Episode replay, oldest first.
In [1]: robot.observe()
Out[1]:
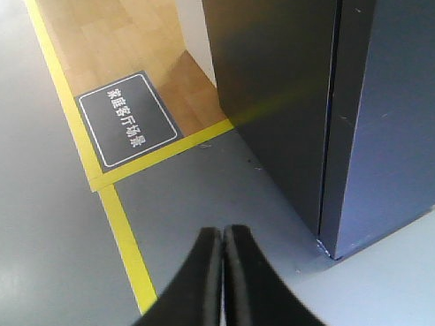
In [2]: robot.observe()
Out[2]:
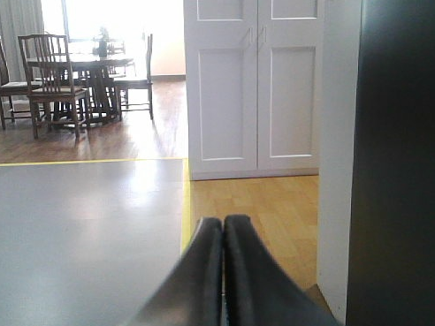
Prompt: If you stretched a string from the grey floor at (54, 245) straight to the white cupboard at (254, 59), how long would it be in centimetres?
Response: About 146 cm.

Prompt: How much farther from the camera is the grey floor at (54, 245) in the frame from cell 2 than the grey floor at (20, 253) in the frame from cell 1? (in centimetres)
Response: 74 cm.

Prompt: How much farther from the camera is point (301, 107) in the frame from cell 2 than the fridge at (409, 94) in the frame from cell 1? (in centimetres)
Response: 192 cm.

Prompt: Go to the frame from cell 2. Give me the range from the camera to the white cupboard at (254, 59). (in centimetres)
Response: About 250 cm.

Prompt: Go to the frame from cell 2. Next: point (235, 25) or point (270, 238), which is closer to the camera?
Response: Point (270, 238).

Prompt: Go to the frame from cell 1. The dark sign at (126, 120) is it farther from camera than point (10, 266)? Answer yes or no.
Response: Yes.

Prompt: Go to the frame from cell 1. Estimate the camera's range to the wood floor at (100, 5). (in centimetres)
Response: About 192 cm.

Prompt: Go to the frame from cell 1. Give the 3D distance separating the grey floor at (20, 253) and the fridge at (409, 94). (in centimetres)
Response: About 112 cm.

